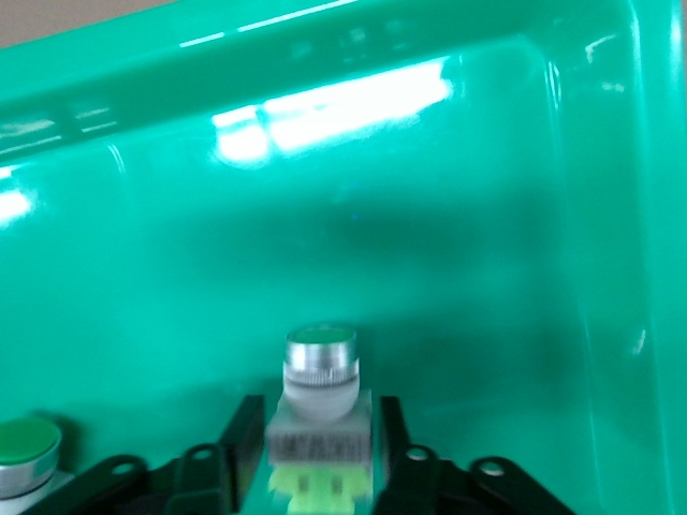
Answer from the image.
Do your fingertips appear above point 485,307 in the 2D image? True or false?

False

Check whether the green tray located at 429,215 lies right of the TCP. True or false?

True

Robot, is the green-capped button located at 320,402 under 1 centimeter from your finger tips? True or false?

False

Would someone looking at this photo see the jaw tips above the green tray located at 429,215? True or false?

False

